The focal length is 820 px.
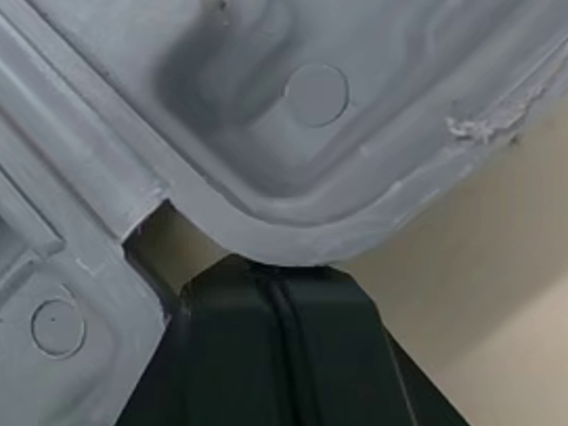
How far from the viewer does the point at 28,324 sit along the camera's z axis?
10.6 cm

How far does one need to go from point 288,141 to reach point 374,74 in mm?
13

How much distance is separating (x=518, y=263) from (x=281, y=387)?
0.047 meters

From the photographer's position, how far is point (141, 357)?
92 millimetres

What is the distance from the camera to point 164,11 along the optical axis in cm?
10.0

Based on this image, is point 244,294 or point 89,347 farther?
point 89,347

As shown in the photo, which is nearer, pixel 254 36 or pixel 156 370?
pixel 156 370

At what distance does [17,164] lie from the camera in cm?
9.8

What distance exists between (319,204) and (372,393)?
3.0cm

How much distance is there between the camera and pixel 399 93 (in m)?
0.099

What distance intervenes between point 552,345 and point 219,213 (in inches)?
1.74

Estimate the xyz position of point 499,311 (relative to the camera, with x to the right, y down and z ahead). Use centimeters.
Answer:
(2.6, 1.2, 10.6)

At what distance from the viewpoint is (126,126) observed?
9.8 cm

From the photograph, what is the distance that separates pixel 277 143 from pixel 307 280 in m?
0.021

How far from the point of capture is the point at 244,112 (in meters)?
0.102

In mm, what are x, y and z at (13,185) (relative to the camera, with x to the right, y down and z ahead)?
(-33, -3, 97)

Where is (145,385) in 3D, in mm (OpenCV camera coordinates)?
(-13, 16, 75)

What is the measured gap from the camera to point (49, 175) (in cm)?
9.7

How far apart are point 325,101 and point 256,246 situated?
0.022m

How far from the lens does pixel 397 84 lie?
10.0 cm
